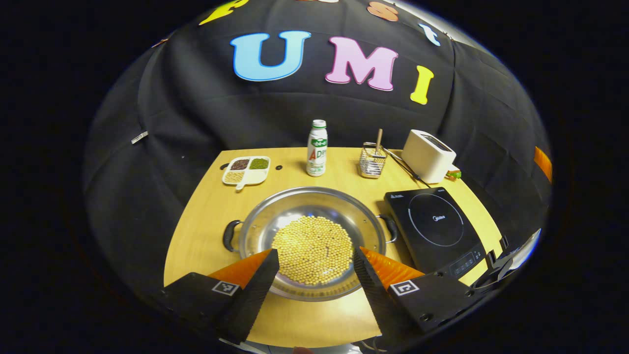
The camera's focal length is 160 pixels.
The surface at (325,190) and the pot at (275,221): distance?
roughly 0.143m
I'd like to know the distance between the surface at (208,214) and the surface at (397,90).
roughly 0.982m
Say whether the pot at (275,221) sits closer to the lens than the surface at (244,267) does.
no
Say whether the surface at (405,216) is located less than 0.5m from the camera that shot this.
yes
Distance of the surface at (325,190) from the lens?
roughly 0.365m
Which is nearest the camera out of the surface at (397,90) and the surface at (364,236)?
the surface at (364,236)
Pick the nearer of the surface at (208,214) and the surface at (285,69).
the surface at (208,214)
